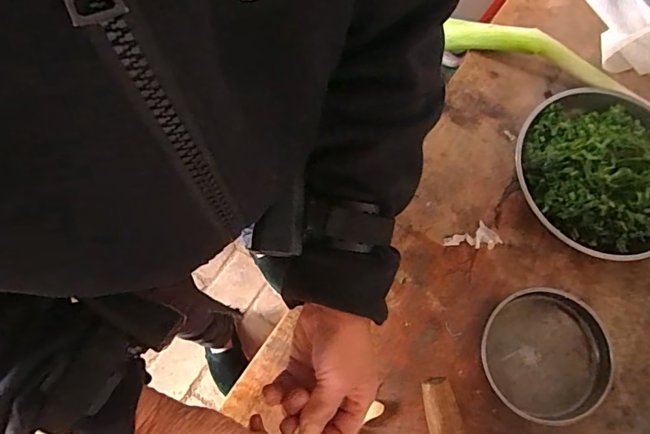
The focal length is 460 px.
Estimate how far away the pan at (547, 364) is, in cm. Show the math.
Edges: (547, 287), (547, 426)
Physical size ~ 13.9 cm
Apparent size = 426 - 287 = 139 px
Distance from the camera = focal length * physical size / apparent size = 460 * 13.9 / 139 = 46.0 cm
